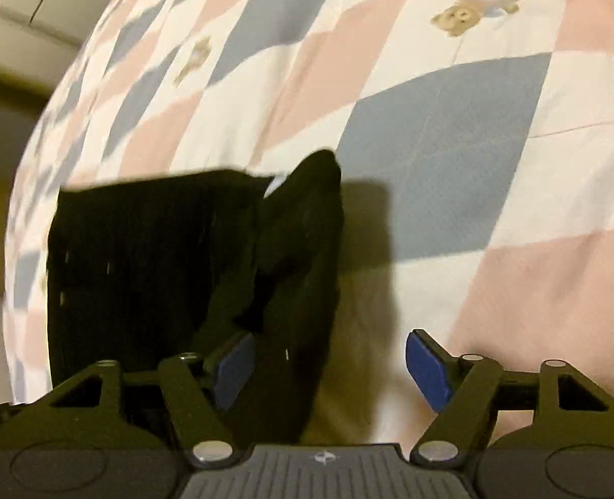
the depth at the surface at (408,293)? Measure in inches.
9.1 inches
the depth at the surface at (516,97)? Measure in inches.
8.0 inches
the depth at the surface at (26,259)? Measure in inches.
28.1 inches
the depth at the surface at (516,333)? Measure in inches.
7.4 inches
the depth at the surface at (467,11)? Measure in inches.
9.2 inches
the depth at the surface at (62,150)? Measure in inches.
29.8 inches
